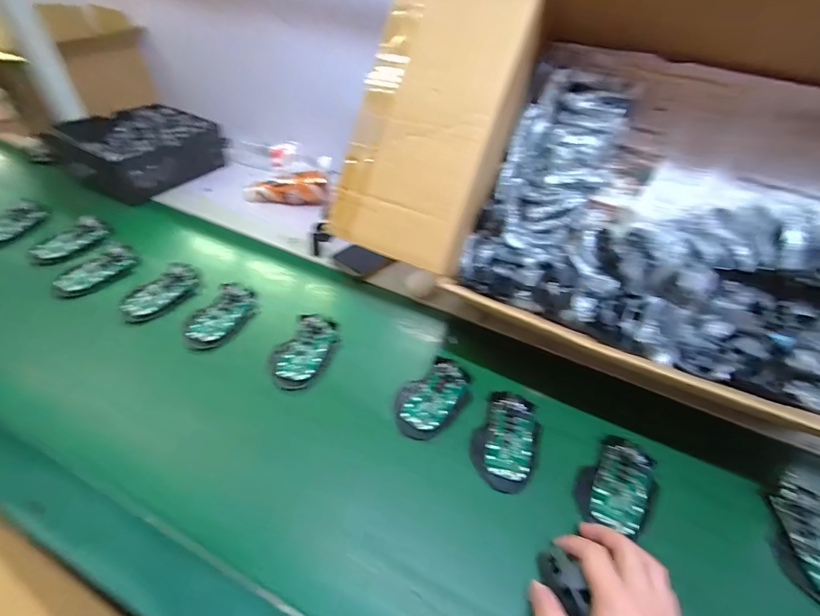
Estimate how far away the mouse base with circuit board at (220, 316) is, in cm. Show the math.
Endpoints: (189, 348), (250, 288)
True size ≈ 12.1 cm
Size in pixels = √((250 - 189)² + (348 - 288)²) = 86 px
Focal length ≈ 390 px
Distance = focal length · true size / size in pixels = 390 · 12.1 / 86 = 54.9 cm
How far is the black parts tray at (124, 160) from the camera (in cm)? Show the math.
Endpoints: (60, 165), (222, 132)
True size ≈ 33.2 cm
Size in pixels = √((222 - 60)² + (165 - 132)²) = 165 px
Distance = focal length · true size / size in pixels = 390 · 33.2 / 165 = 78.5 cm
